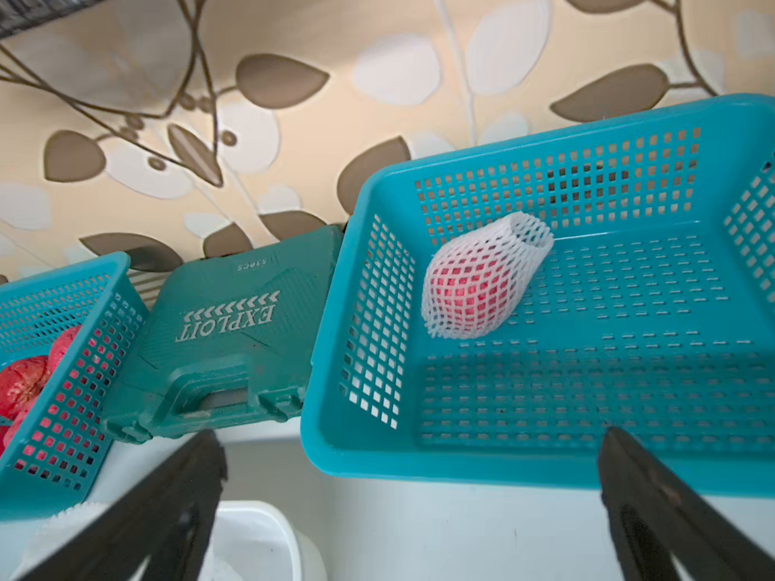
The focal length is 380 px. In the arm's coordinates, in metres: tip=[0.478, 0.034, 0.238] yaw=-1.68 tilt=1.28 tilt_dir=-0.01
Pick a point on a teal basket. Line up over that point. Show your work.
Teal basket: pixel (731, 467)
Spot straight below the gripper: (515, 577)
Error right in the image ≈ 0.110 m
Error up in the image ≈ 0.021 m
Image right, in the arm's axes = (cos(yaw), sin(yaw)) = (cos(-1.68), sin(-1.68)) = (-0.109, -0.994)
Image up, in the arm's axes = (-sin(yaw), cos(yaw)) = (0.994, -0.109)
Move = error right × image right + error up × image up = 0.110 × (-0.109, -0.994) + 0.021 × (0.994, -0.109) = (0.009, -0.112) m
New position = tip + move = (0.478, 0.034) + (0.009, -0.112) = (0.487, -0.078) m
Distance to move = √(0.009² + (-0.112)²) = 0.112 m
Lined up to begin with (within 0.02 m)? 0.112 ≥ 0.02, so no
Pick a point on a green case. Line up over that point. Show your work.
Green case: pixel (228, 339)
Spot straight below the gripper: (515, 577)
Error right in the image ≈ -0.239 m
Error up in the image ≈ 0.171 m
Image right, in the arm's axes = (cos(yaw), sin(yaw)) = (cos(-1.68), sin(-1.68)) = (-0.109, -0.994)
Image up, in the arm's axes = (-sin(yaw), cos(yaw)) = (0.994, -0.109)
Move = error right × image right + error up × image up = -0.239 × (-0.109, -0.994) + 0.171 × (0.994, -0.109) = (0.196, 0.219) m
New position = tip + move = (0.478, 0.034) + (0.196, 0.219) = (0.674, 0.253) m
Distance to move = √(0.196² + 0.219²) = 0.294 m
Lined up to begin with (within 0.02 m)? 0.294 ≥ 0.02, so no
